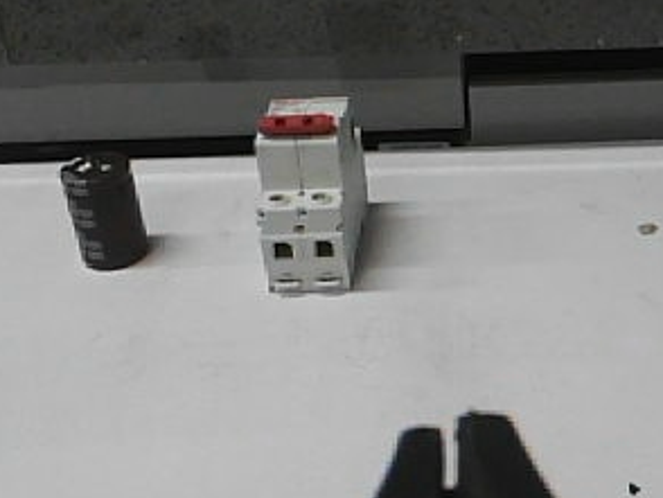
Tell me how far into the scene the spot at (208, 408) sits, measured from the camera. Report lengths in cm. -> 42.0 cm
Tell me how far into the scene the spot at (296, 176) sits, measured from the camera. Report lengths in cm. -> 46.7 cm
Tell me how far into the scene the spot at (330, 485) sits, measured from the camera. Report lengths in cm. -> 37.6 cm
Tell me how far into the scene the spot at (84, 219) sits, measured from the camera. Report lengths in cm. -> 50.1 cm
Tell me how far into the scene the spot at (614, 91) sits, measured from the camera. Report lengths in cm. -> 57.0 cm
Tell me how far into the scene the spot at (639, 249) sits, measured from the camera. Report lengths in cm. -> 48.1 cm
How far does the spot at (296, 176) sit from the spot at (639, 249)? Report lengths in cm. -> 15.4 cm
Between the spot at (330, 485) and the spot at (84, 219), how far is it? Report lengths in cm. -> 18.8 cm
